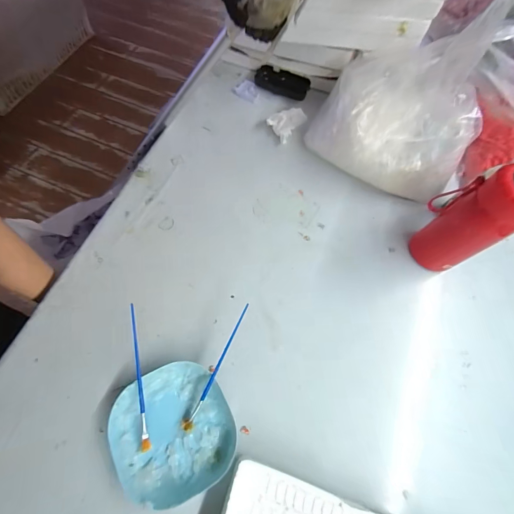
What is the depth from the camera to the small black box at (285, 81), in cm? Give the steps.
Edge pixels: (254, 74), (308, 91)
Actual size parallel to the image plane ≈ 11.8 cm
Apparent size = sqrt((308 - 254)^2 + (91 - 74)^2) = 57 px
Focal length ≈ 310 px
Depth = focal length * actual size / apparent size = 310 * 11.8 / 57 = 64.2 cm
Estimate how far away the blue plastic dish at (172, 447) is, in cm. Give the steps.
Edge pixels: (172, 362), (171, 507)
Actual size parallel to the image plane ≈ 17.0 cm
Apparent size = sqrt((172 - 171)^2 + (507 - 362)^2) = 145 px
Depth = focal length * actual size / apparent size = 310 * 17.0 / 145 = 36.3 cm
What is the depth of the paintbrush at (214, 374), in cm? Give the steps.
Edge pixels: (247, 303), (184, 430)
Actual size parallel to the image plane ≈ 17.2 cm
Apparent size = sqrt((247 - 184)^2 + (430 - 303)^2) = 142 px
Depth = focal length * actual size / apparent size = 310 * 17.2 / 142 = 37.5 cm
